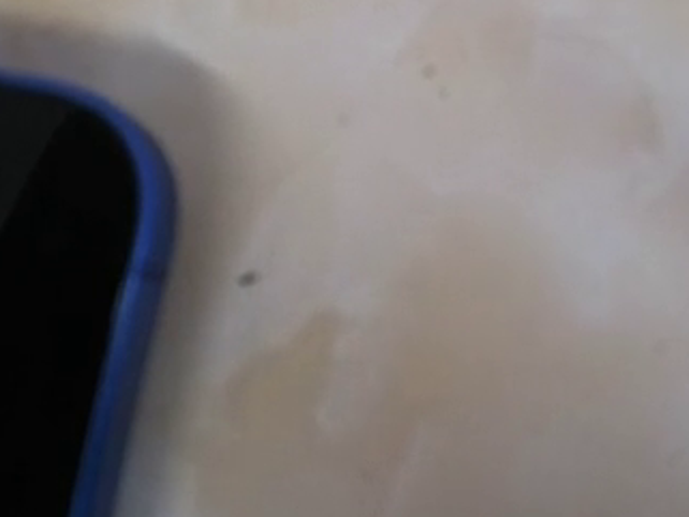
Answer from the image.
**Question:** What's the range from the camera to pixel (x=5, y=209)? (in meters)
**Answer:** 0.103 m

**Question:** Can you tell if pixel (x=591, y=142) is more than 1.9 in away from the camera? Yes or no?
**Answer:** yes

